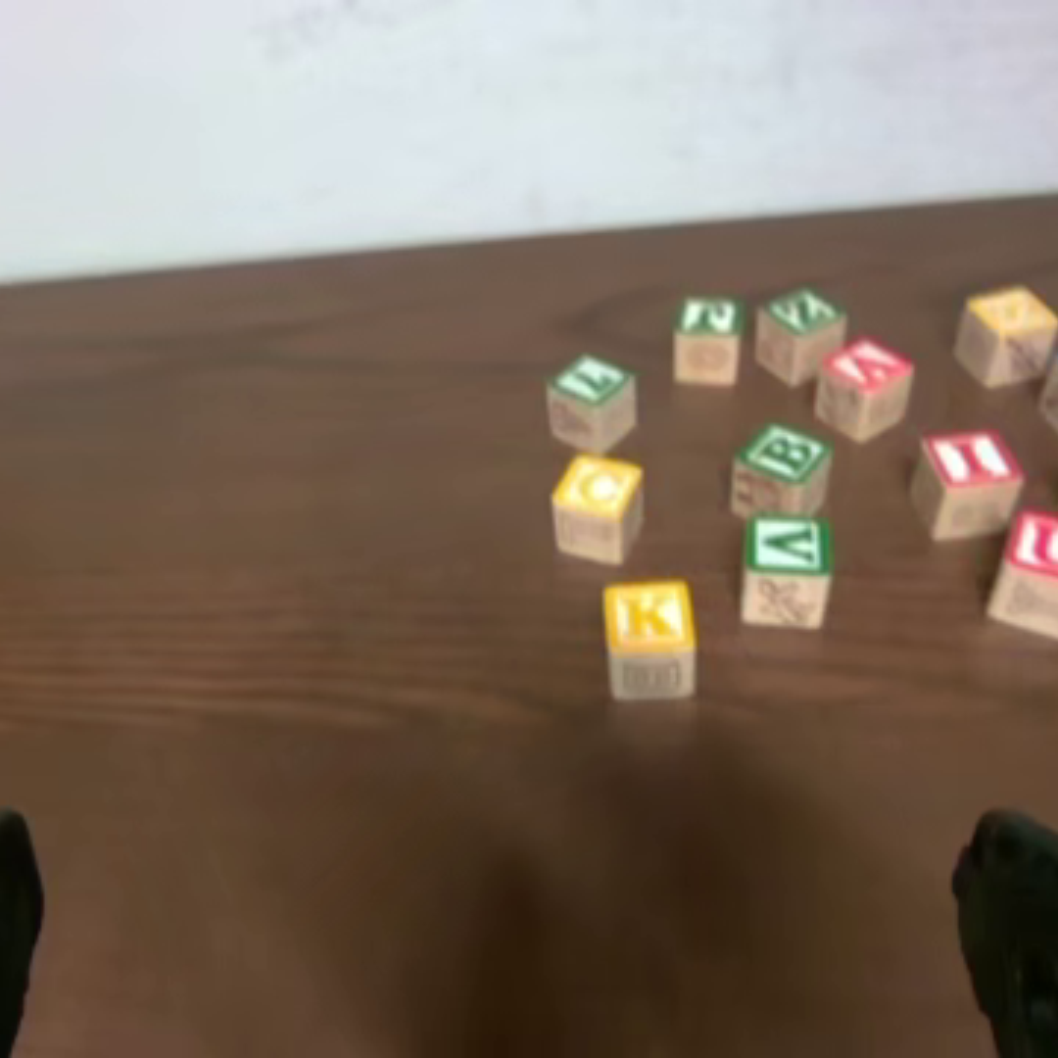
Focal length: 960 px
To get to the cube near (1053,568) in this view, which way must the red-lettered block near (865,386) slide, left or right? Right.
Can you confirm whether the red-lettered block near (865,386) is narrower than 2.4 cm? Answer yes or no. No.
On the screen, which way vertically is the cube near (1053,568) from the red-lettered block near (865,386)? Up or down? Down.
